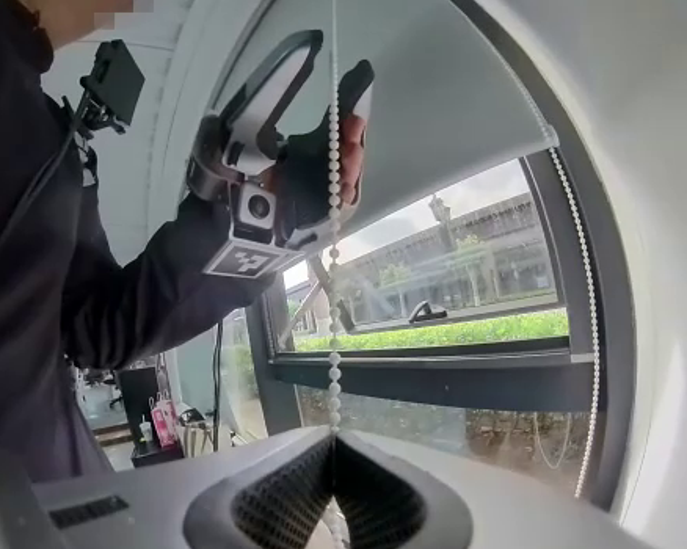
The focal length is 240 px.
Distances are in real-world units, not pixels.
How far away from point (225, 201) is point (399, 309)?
746 millimetres

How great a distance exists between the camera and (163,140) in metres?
1.50

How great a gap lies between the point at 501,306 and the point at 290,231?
0.65 m

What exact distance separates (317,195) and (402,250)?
64.6cm

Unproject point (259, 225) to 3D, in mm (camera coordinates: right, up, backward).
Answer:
(-61, 38, -171)

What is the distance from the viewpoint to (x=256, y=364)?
0.81 metres

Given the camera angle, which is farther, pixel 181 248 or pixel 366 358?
pixel 366 358

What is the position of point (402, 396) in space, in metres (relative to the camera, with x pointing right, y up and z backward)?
(0.115, -0.228, -0.407)

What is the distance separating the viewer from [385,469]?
62 millimetres

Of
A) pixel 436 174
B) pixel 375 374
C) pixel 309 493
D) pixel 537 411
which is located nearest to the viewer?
pixel 309 493

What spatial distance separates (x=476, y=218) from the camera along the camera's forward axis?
0.61 meters

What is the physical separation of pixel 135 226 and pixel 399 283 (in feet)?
11.99

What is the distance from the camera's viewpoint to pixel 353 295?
3.164 ft

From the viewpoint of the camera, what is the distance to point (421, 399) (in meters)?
0.38

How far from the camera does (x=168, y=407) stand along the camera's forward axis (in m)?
1.39

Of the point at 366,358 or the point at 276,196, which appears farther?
the point at 366,358

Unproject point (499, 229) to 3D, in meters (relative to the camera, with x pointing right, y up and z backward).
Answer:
(0.412, 0.130, -0.578)

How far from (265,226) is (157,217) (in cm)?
314.1

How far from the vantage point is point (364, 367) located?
0.47m

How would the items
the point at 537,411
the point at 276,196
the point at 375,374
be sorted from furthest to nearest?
1. the point at 375,374
2. the point at 537,411
3. the point at 276,196

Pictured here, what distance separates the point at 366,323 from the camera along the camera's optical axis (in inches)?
37.29

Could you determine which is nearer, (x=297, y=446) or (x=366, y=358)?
(x=297, y=446)

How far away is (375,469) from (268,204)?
0.18 m
